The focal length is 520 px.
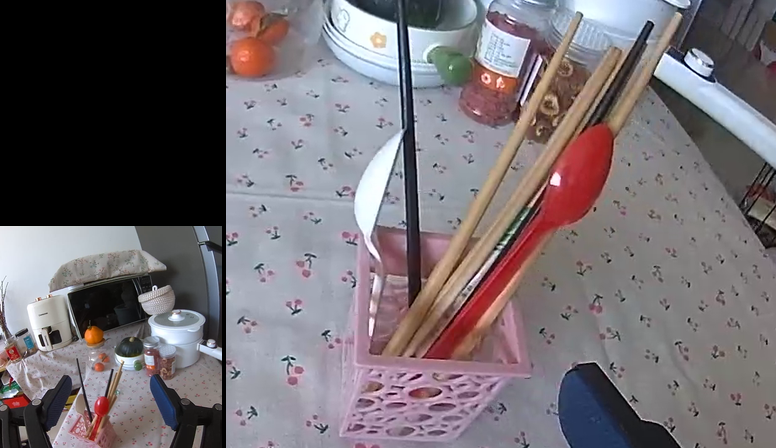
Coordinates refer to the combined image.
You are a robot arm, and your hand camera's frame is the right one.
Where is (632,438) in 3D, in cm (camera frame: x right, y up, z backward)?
(2.7, -3.9, -8.9)

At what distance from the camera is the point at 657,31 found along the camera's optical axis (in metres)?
0.508

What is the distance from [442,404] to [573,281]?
192 mm

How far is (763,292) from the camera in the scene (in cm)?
49.8

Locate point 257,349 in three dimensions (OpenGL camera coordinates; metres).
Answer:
(-0.142, -0.076, -0.276)

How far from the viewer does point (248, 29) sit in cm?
41.8

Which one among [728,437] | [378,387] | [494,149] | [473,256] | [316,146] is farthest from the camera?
[494,149]

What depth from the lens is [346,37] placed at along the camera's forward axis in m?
0.460

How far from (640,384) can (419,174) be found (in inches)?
9.63

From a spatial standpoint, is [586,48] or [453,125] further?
[453,125]

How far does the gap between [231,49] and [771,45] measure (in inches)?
109.86

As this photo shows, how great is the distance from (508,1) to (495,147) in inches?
5.46

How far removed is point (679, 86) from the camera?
1.799ft

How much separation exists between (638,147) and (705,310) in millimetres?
222

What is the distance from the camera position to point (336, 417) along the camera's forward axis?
0.882 ft

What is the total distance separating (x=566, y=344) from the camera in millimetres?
366

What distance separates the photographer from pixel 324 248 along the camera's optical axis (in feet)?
1.120

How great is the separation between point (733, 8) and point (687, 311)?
0.745 meters

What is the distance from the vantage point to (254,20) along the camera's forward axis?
0.421m

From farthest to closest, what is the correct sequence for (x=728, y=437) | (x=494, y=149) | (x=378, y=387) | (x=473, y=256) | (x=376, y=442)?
(x=494, y=149) → (x=728, y=437) → (x=376, y=442) → (x=473, y=256) → (x=378, y=387)

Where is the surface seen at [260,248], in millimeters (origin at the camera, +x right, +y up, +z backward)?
(-160, -17, -320)

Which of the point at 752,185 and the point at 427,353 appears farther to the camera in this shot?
the point at 752,185

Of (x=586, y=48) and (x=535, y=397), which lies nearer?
(x=535, y=397)
